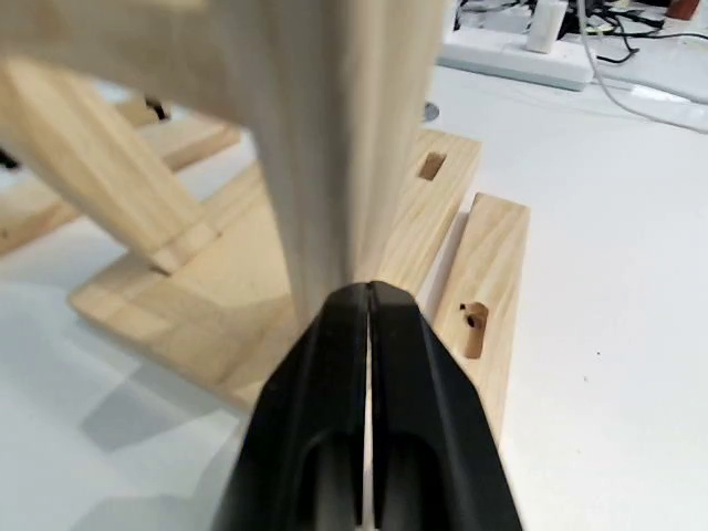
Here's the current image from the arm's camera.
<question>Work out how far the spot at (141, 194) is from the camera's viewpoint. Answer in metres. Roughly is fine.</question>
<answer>The spot at (141, 194) sits about 0.15 metres away.</answer>
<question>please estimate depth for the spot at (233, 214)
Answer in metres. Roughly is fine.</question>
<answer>It's roughly 0.20 metres from the lens.</answer>
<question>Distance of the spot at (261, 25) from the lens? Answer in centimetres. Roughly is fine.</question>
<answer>Approximately 7 centimetres.</answer>
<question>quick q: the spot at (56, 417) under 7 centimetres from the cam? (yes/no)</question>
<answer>No.</answer>
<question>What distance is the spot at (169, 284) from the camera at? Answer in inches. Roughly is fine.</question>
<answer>About 6 inches.</answer>
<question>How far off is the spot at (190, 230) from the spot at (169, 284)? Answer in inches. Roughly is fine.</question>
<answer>Around 1 inch, point to point.</answer>
